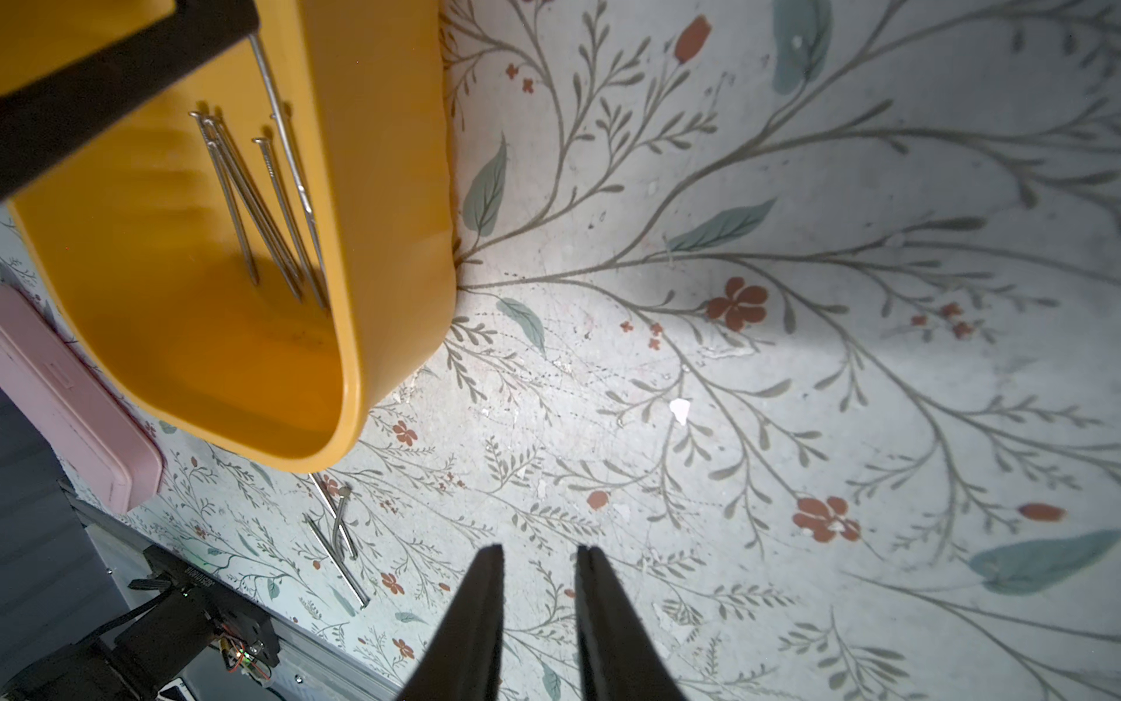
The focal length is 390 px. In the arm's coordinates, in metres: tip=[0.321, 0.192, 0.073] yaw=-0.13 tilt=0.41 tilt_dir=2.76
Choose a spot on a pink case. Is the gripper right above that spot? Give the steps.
Pink case: pixel (79, 410)
Where the gripper would land: (613, 424)
Offset right in the picture: about -0.425 m
Offset up in the picture: about -0.081 m (as if seen from straight overhead; perspective puts the point's pixel above the landing spot)
Picture right, in the arm's axes = (cos(yaw), sin(yaw)) = (cos(-0.13), sin(-0.13)) = (0.992, -0.130)
Picture up, in the arm's axes = (-sin(yaw), cos(yaw)) = (0.130, 0.992)
Move = offset right * picture right + offset up * picture up = -0.425 * (0.992, -0.130) + (-0.081) * (0.130, 0.992) = (-0.432, -0.025) m
New position = tip + move = (0.321, 0.192) + (-0.432, -0.025) = (-0.111, 0.167) m
Distance to move = sqrt((-0.432)^2 + (-0.025)^2) = 0.433 m
Lined up (within 0.02 m)? 0.433 >= 0.02, so no
